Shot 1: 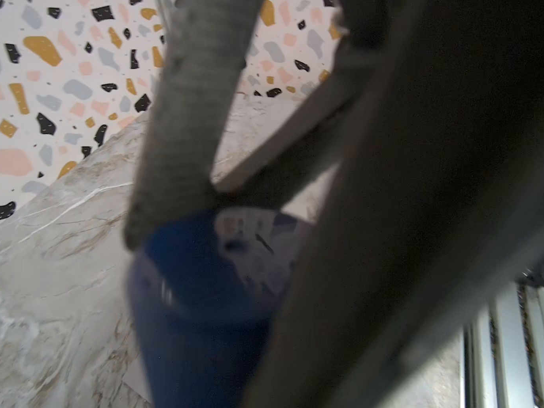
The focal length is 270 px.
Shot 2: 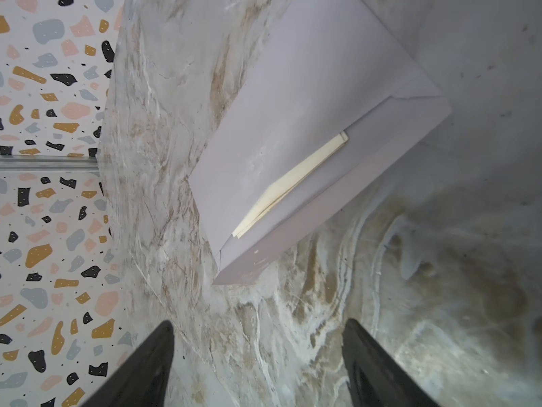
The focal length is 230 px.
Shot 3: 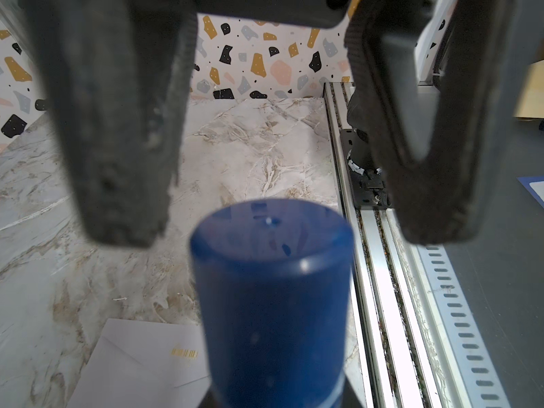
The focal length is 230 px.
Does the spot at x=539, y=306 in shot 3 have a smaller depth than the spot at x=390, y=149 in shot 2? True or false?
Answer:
false
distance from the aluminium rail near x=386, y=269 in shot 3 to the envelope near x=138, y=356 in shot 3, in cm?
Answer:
32.9cm
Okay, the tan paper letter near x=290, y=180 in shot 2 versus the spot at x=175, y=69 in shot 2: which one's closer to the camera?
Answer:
the tan paper letter near x=290, y=180 in shot 2
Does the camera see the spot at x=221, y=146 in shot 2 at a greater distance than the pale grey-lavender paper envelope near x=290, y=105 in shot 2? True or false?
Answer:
true
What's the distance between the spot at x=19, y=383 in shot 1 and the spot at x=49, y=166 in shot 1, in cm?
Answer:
40.8cm
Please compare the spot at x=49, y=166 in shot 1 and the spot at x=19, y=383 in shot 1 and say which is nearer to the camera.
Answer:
the spot at x=19, y=383 in shot 1
